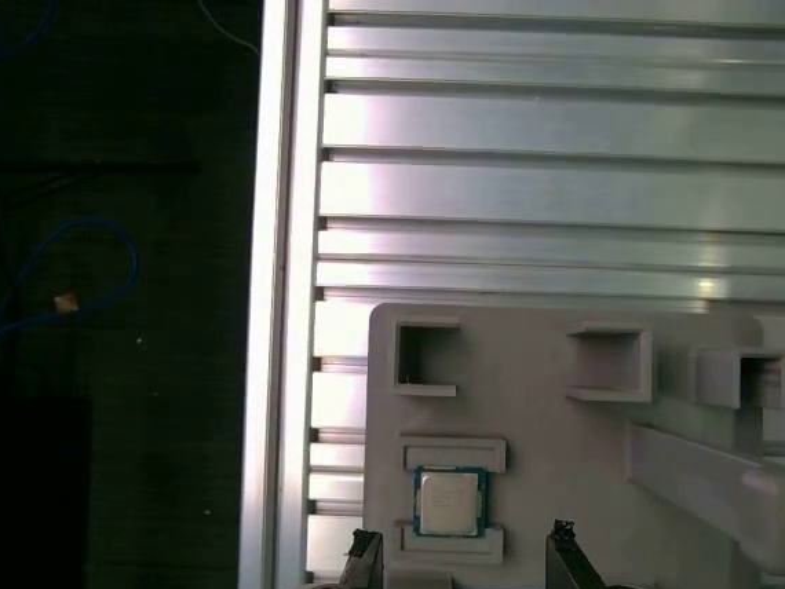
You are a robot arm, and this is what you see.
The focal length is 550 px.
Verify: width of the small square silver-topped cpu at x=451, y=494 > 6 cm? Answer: No.
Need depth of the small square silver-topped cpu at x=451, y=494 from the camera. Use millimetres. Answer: ~282 mm.
